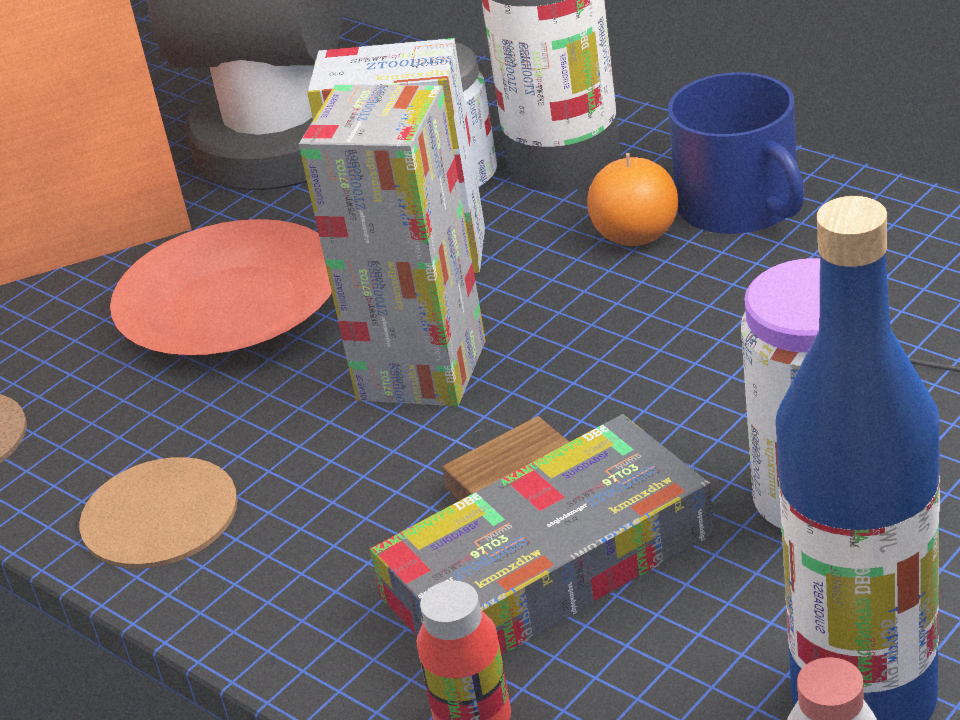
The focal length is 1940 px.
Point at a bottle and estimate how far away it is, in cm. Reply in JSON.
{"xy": [861, 482], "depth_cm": 88.7}
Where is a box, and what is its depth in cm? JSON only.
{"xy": [553, 533], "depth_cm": 109.5}
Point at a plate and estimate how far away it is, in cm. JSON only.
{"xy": [222, 287], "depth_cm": 140.8}
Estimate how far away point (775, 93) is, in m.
1.388
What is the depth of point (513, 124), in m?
1.437
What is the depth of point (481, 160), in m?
1.458
